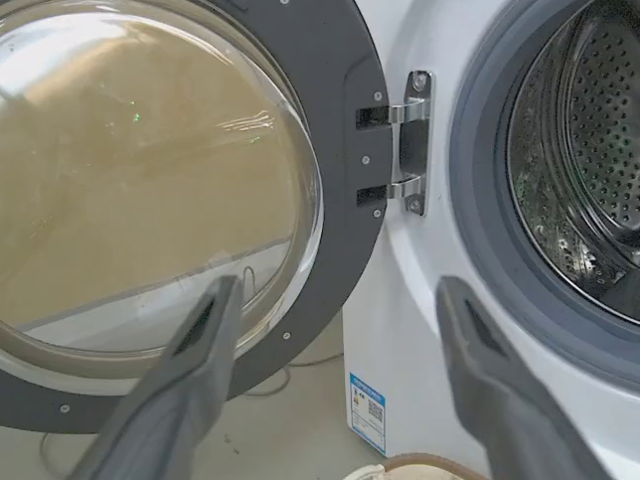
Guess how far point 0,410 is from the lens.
Approximately 400 mm.
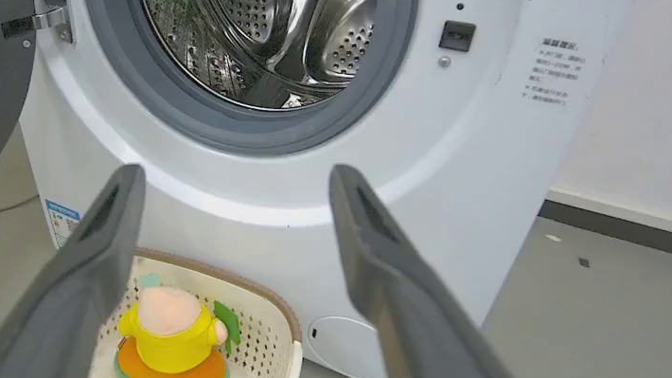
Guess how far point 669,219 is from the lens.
Approximately 948 mm.
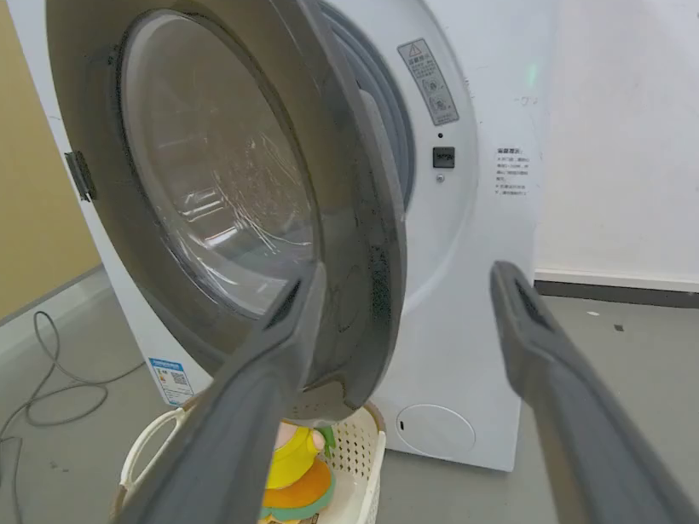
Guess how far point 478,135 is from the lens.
Approximately 378 mm.
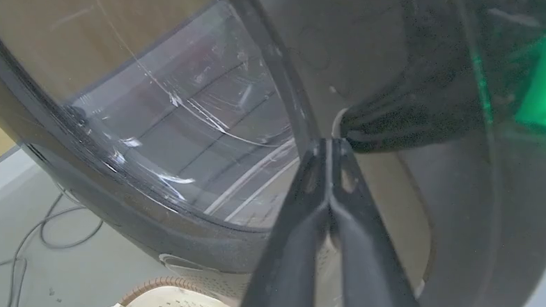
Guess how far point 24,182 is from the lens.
Approximately 1022 mm.
